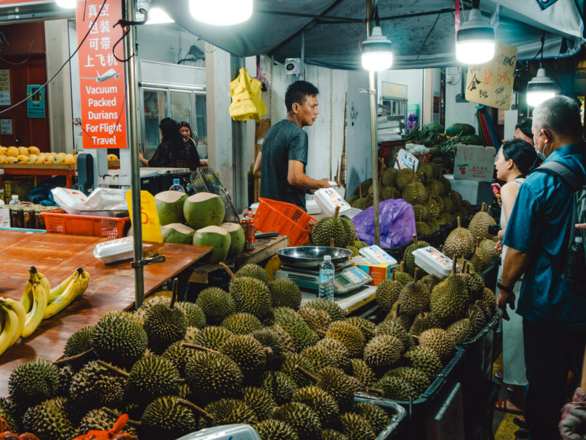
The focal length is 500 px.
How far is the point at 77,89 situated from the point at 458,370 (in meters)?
8.38

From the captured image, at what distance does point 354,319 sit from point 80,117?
802cm

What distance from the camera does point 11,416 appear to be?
149 centimetres

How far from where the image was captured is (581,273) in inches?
93.4

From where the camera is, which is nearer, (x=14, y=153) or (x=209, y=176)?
(x=209, y=176)

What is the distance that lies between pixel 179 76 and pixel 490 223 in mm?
6209

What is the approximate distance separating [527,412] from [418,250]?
1.06 metres

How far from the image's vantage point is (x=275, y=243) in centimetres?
332

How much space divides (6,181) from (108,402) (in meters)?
6.20

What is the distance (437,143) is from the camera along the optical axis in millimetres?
8559

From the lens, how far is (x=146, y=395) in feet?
4.81

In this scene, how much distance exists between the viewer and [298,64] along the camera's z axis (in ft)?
17.1

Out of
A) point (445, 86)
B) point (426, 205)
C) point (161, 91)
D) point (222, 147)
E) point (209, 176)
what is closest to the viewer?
point (209, 176)

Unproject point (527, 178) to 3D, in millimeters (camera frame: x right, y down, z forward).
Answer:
(1188, -209, 2567)

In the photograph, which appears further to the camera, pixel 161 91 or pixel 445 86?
pixel 445 86

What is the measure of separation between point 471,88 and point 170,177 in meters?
3.73

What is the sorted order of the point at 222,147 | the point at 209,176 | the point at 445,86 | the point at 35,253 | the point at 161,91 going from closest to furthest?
the point at 35,253, the point at 209,176, the point at 222,147, the point at 161,91, the point at 445,86

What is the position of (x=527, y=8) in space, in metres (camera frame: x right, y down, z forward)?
(1.81, -1.64, 3.92)

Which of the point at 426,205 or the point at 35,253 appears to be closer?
the point at 35,253

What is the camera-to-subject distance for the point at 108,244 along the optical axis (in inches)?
101

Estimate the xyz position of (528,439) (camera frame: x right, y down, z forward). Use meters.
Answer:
(1.45, 1.35, 3.11)

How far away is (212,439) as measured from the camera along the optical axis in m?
1.06

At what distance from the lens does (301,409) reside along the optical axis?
1.49m
